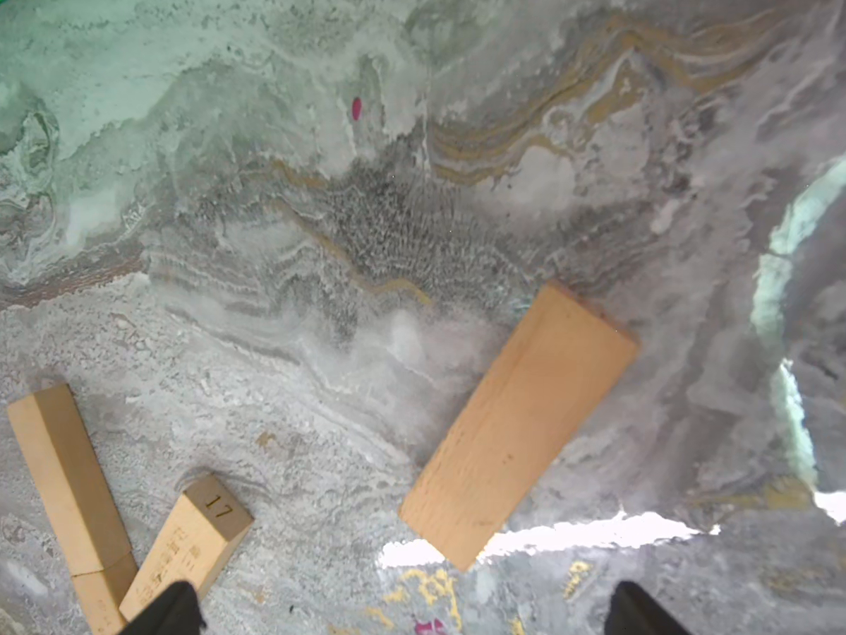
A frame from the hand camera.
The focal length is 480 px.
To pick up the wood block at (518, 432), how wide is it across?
2.5 cm
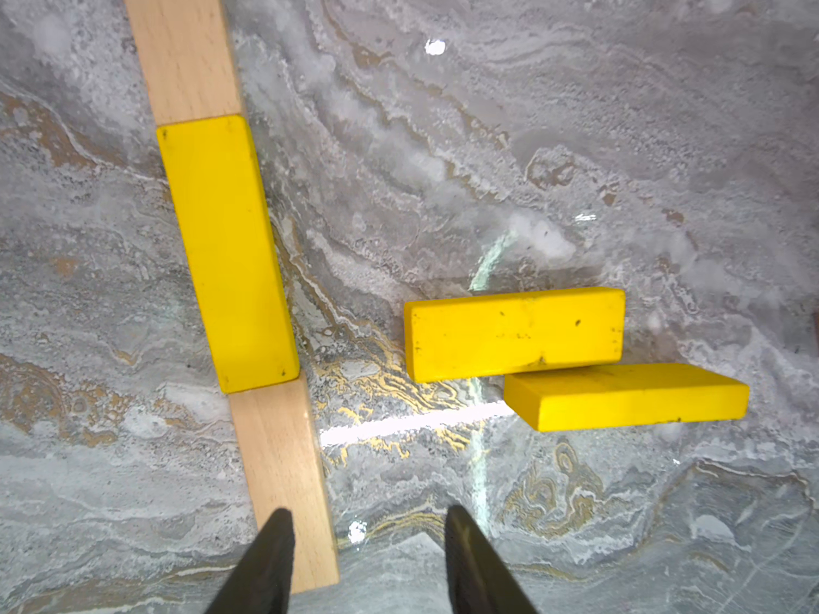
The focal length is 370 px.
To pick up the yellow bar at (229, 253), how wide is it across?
3.1 cm
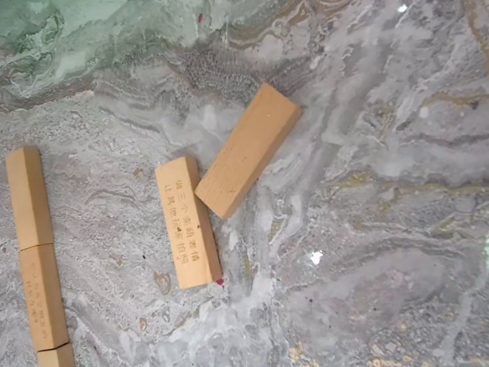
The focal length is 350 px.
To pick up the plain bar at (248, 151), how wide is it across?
2.7 cm
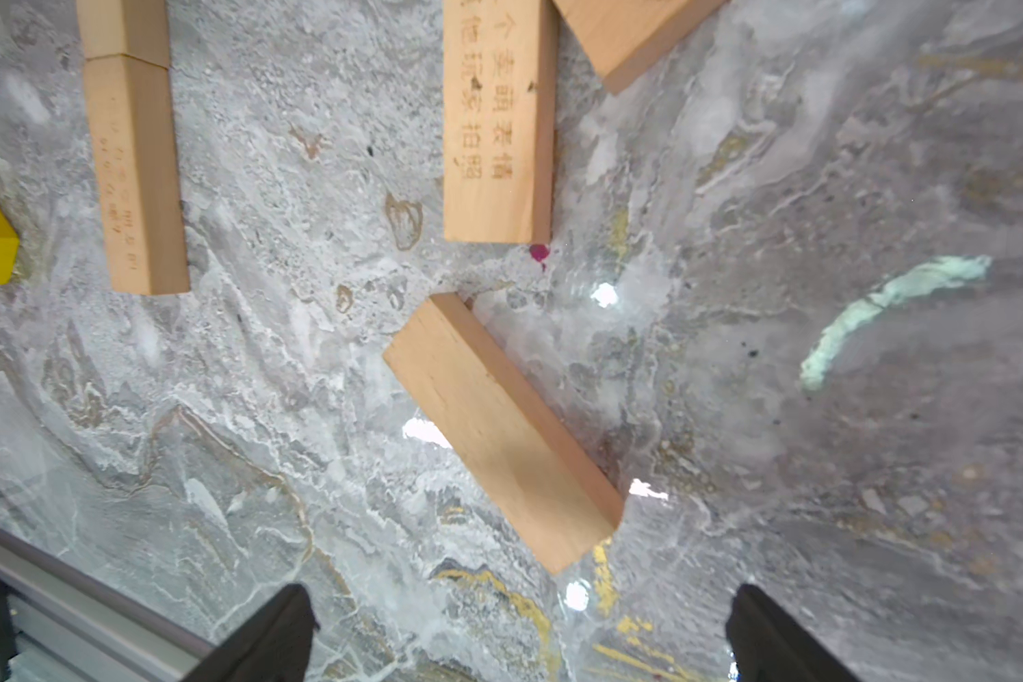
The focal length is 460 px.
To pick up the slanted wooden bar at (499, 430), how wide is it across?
2.7 cm
